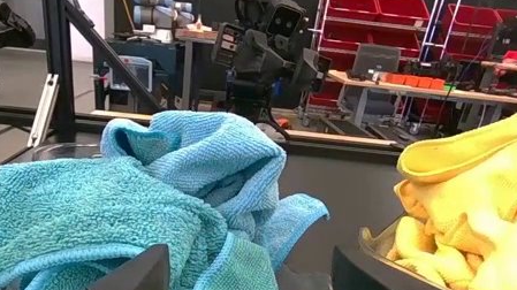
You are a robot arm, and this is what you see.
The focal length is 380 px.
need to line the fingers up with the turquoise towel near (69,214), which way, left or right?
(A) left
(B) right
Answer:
(A) left
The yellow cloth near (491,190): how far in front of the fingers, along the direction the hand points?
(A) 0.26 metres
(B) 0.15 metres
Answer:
(B) 0.15 metres
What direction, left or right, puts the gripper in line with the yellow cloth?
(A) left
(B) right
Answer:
(B) right
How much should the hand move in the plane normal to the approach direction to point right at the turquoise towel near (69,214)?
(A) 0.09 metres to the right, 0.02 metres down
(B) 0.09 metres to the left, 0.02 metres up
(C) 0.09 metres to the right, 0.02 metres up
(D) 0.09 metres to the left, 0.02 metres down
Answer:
(D) 0.09 metres to the left, 0.02 metres down
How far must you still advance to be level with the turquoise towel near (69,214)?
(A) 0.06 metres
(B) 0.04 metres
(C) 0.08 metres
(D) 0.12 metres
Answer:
(C) 0.08 metres
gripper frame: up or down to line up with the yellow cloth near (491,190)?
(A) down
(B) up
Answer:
(A) down
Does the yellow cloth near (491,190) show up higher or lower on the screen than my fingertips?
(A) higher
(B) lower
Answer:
(A) higher
